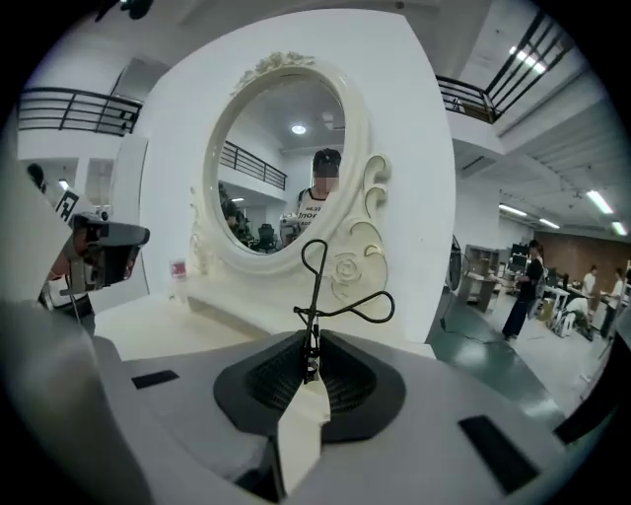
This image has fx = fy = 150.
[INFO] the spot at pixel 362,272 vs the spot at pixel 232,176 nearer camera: The spot at pixel 362,272
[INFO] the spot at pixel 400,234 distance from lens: 27.1 cm
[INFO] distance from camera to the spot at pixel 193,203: 42.8 cm
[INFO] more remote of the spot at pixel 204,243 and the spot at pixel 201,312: The spot at pixel 204,243
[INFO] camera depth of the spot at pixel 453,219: 25.8 cm
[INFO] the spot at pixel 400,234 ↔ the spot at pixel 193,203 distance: 64.4 cm
